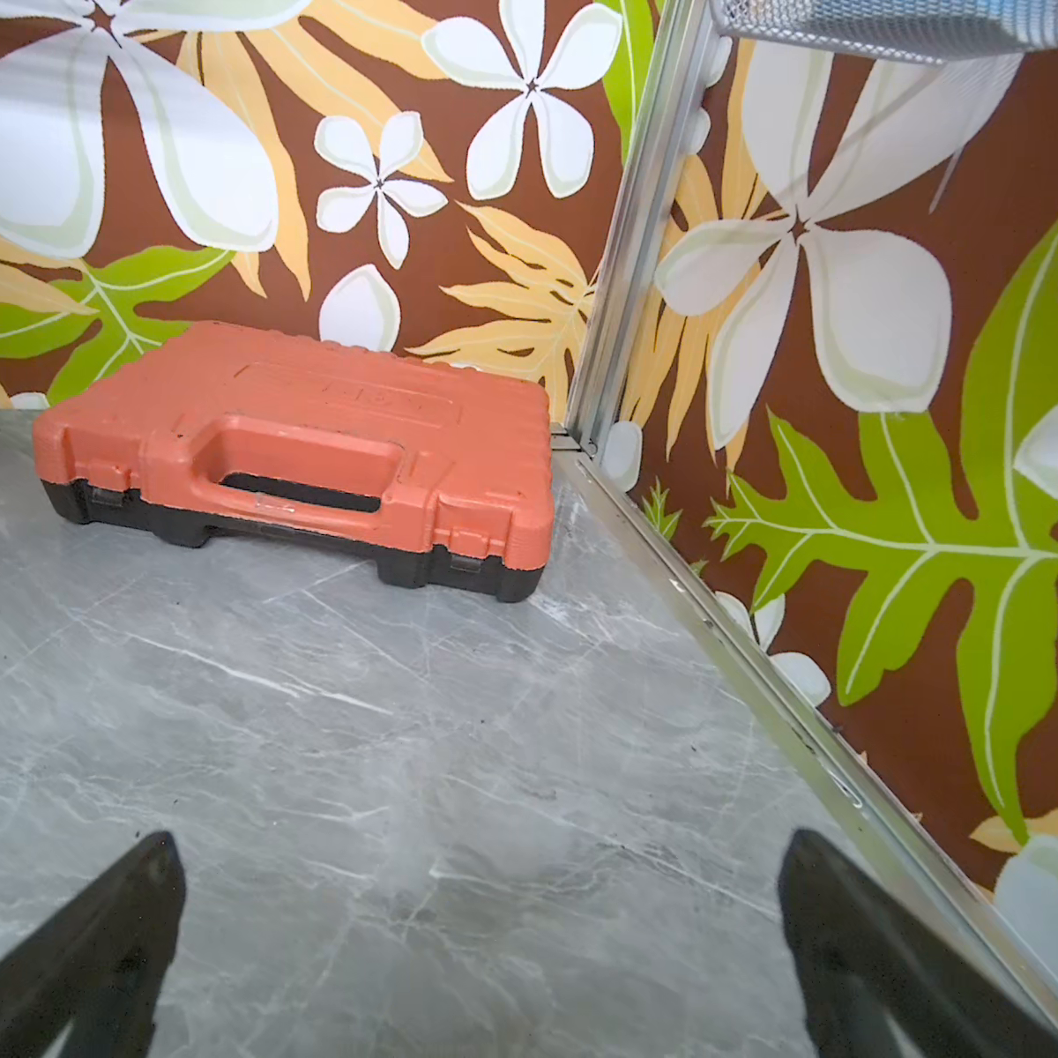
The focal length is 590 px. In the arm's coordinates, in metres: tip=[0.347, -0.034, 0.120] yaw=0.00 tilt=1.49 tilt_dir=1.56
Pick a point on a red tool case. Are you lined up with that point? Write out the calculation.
Red tool case: pixel (250, 431)
Going straight down, the gripper lands: below the picture
Offset right in the picture ≈ -0.112 m
Offset up in the picture ≈ 0.244 m
Picture right, in the arm's axes = (cos(yaw), sin(yaw)) = (cos(0.00), sin(0.00)) = (1.000, 0.000)
Picture up, in the arm's axes = (-sin(yaw), cos(yaw)) = (0.000, 1.000)
Move = offset right × picture right + offset up × picture up = -0.112 × (1.000, 0.000) + 0.244 × (0.000, 1.000) = (-0.112, 0.244) m
New position = tip + move = (0.347, -0.034) + (-0.112, 0.244) = (0.235, 0.210) m
Distance to move = √((-0.112)² + 0.244²) = 0.268 m
Lined up (within 0.02 m)? 0.268 ≥ 0.02, so no
